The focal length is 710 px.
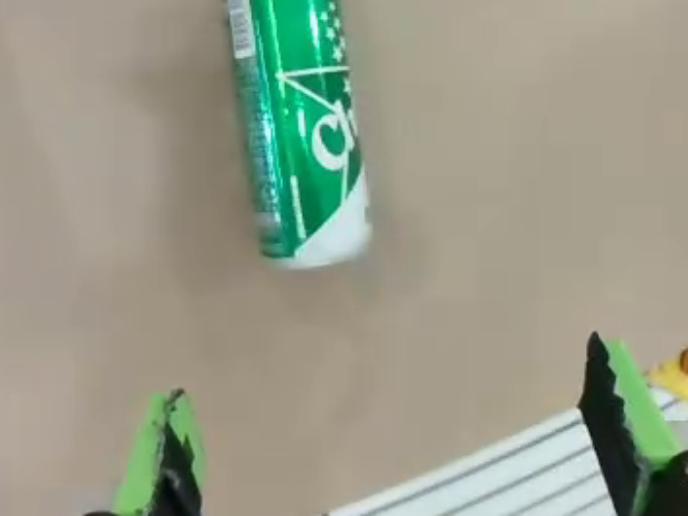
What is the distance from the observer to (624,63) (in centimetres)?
37.4

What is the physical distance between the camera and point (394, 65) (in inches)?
13.60

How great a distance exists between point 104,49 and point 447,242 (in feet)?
0.655

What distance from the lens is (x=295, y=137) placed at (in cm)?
29.2

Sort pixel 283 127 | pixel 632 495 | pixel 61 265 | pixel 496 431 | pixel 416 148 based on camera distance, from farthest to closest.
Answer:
pixel 496 431 > pixel 416 148 > pixel 61 265 > pixel 283 127 > pixel 632 495

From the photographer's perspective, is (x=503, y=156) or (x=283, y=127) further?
(x=503, y=156)

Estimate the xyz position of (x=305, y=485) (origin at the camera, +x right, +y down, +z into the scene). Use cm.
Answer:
(-2.2, 12.6, 37.8)

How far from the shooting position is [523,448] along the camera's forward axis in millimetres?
568

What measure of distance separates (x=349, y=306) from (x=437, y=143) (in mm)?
96

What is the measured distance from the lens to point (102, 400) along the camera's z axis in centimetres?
34.4

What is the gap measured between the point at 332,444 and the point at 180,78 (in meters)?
0.207

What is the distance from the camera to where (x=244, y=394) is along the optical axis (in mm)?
360

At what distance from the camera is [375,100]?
1.137 ft

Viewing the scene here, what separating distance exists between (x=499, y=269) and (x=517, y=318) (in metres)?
0.031

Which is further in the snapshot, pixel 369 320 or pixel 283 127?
pixel 369 320

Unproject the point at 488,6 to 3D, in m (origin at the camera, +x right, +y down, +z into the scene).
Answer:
(0.076, -0.131, 0.350)

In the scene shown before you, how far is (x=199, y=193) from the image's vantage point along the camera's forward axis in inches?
13.24

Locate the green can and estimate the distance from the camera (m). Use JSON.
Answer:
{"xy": [297, 108], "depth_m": 0.290}
